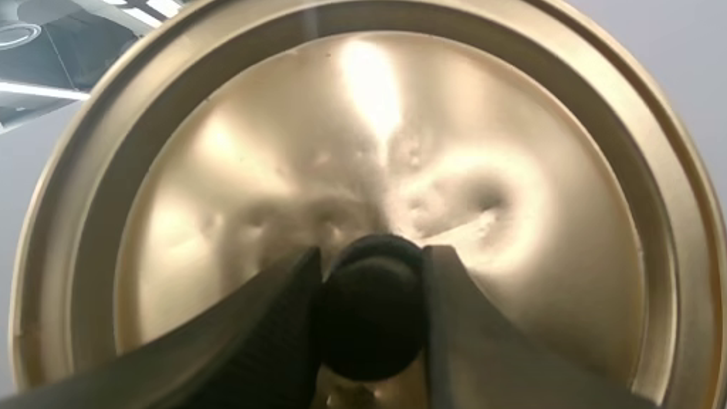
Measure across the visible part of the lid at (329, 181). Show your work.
Real size: about 16.6 cm
Opposite edges: (56, 151), (721, 225)
Apparent size = sqrt((721 - 56)^2 + (225 - 151)^2) = 669 px
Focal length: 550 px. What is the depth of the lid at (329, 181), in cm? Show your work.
Depth = focal length * real size / apparent size = 550 * 16.6 / 669 = 13.6 cm
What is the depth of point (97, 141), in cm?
13.8
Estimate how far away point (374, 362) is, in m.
0.12
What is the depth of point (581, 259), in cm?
14.2
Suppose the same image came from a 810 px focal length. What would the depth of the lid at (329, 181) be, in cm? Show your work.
Depth = focal length * real size / apparent size = 810 * 16.6 / 669 = 20.1 cm
